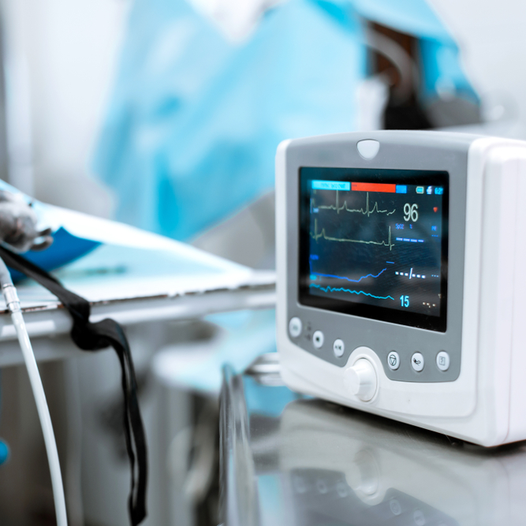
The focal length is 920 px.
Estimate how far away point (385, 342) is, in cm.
75.2
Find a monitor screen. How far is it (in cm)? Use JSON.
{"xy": [374, 244], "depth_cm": 75.4}
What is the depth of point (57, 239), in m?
0.907
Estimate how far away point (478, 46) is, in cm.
124.5
